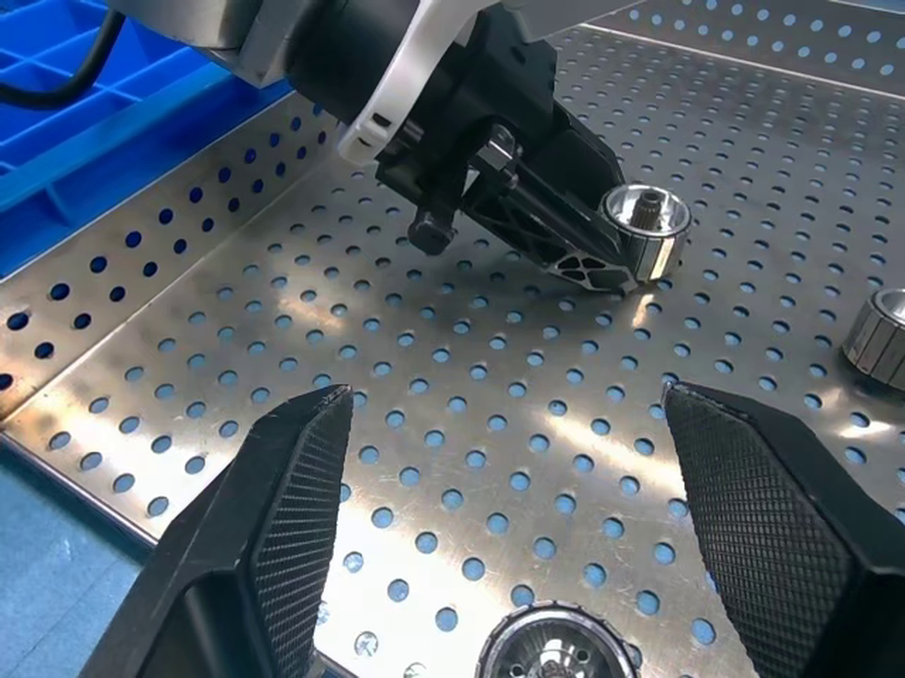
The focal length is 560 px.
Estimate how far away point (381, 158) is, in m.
0.197
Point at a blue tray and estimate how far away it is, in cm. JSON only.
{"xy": [161, 102], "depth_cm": 23.9}
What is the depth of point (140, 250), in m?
0.243
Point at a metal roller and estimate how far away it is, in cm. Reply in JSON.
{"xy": [874, 342], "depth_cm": 21.3}
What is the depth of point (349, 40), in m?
0.160
